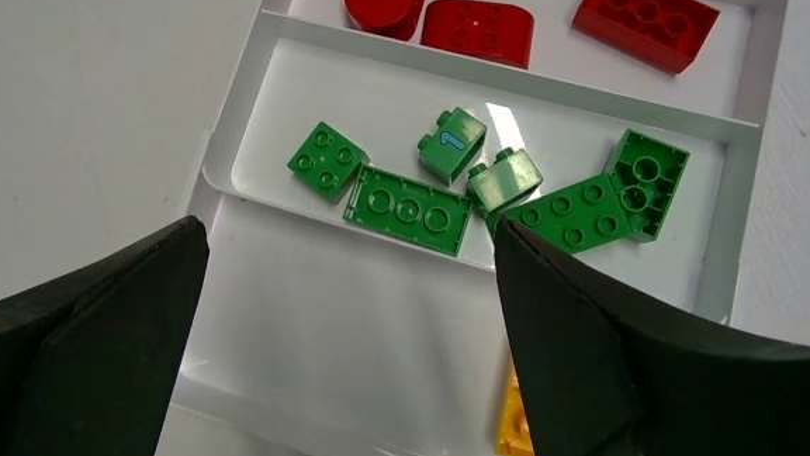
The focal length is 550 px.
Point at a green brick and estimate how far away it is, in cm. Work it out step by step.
Location: (415, 211)
Edges: (352, 192), (465, 228)
Size in the image = √((465 - 352)² + (228 - 192)²) = 119 px
Real size ≈ 6.3 cm
Depth = focal length · real size / size in the image = 550 · 6.3 / 119 = 29.1 cm
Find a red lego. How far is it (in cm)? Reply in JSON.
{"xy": [636, 14], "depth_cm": 28.7}
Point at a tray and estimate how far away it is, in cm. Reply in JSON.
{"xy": [346, 344], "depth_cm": 29.7}
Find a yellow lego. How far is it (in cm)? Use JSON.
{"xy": [515, 442], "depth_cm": 25.7}
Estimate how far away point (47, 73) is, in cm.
36.0
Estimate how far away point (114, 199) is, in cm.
33.6
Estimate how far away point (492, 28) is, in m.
0.300
